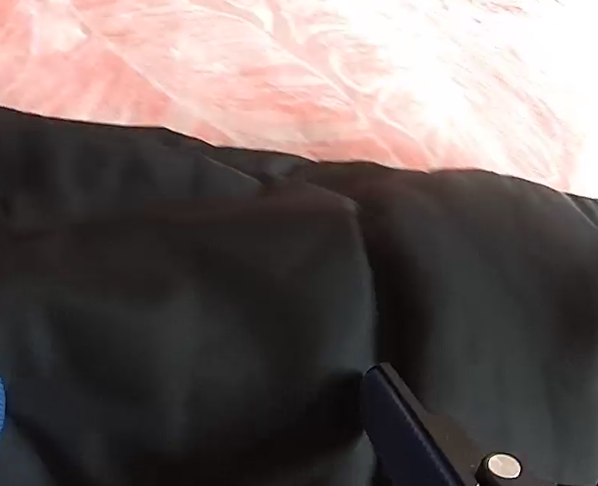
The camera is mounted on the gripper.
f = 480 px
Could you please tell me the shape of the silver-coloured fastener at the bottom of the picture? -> Round, like a disc.
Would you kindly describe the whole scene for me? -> A piece of black fabric with soft folds stretches across most of the view, lying on a pink and white patterned surface that is brightly lit towards the upper right. A dark gripper jaw with a light metal fastener reaches in from the bottom right. A small bit of something blue shows at the left edge.
checking depth order, the spot at (183,297) or the spot at pixel (518,121) nearer the camera? -> spot at (183,297)
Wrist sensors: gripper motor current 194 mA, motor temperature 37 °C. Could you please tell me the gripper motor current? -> 194 mA.
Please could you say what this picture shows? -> It shows black, slightly shiny fabric lying on a pink and white patterned surface, with part of a dark gripper at the bottom right.
How far is the spot at pixel (236,281) from where the picture was taken? In mm, please. Just the number. -> 127
Can you tell how far the pink bed at (260,35) is from the camera? In mm, please. Just the number. -> 264
